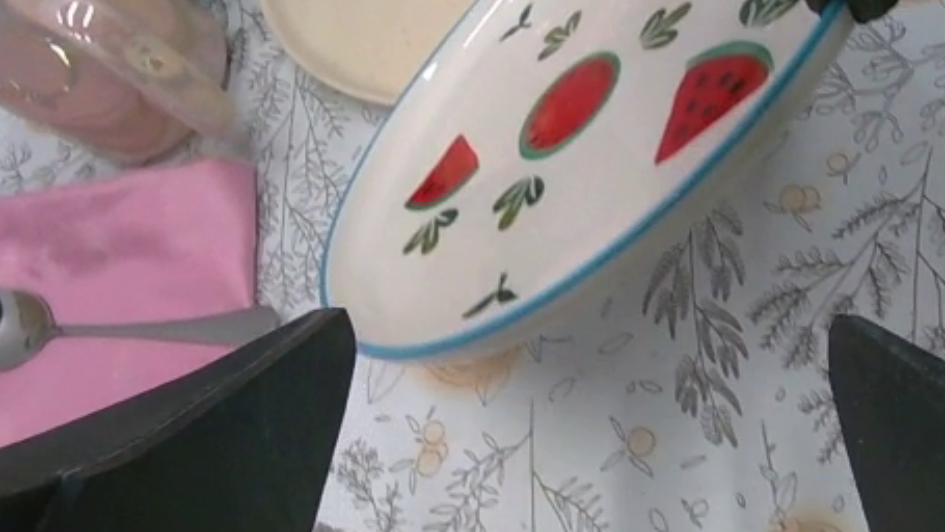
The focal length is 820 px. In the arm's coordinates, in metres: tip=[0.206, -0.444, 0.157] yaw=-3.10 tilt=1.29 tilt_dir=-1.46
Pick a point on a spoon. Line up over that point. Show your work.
Spoon: at (1, 329)
Spot straight below the gripper: (696, 441)
Error right in the image ≈ -0.287 m
Error up in the image ≈ 0.053 m
Image right, in the arm's axes = (cos(yaw), sin(yaw)) = (cos(-3.10), sin(-3.10)) = (-0.999, -0.042)
Image up, in the arm's axes = (-sin(yaw), cos(yaw)) = (0.042, -0.999)
Move = error right × image right + error up × image up = -0.287 × (-0.999, -0.042) + 0.053 × (0.042, -0.999) = (0.289, -0.041) m
Target = tip + move = (0.206, -0.444) + (0.289, -0.041) = (0.495, -0.485) m
Length of the move = √(0.289² + (-0.041)²) = 0.292 m
Lined up before the move (within 0.02 m)? 0.292 ≥ 0.02, so no
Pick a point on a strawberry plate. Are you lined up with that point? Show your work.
Strawberry plate: at (619, 75)
Spot straight below the gripper: (696, 441)
Error right in the image ≈ -0.004 m
Error up in the image ≈ 0.085 m
Image right, in the arm's axes = (cos(yaw), sin(yaw)) = (cos(-3.10), sin(-3.10)) = (-0.999, -0.042)
Image up, in the arm's axes = (-sin(yaw), cos(yaw)) = (0.042, -0.999)
Move = error right × image right + error up × image up = -0.004 × (-0.999, -0.042) + 0.085 × (0.042, -0.999) = (0.008, -0.085) m
Target = tip + move = (0.206, -0.444) + (0.008, -0.085) = (0.214, -0.529) m
Length of the move = √(0.008² + (-0.085)²) = 0.085 m
Lined up (within 0.02 m)? 0.085 ≥ 0.02, so no
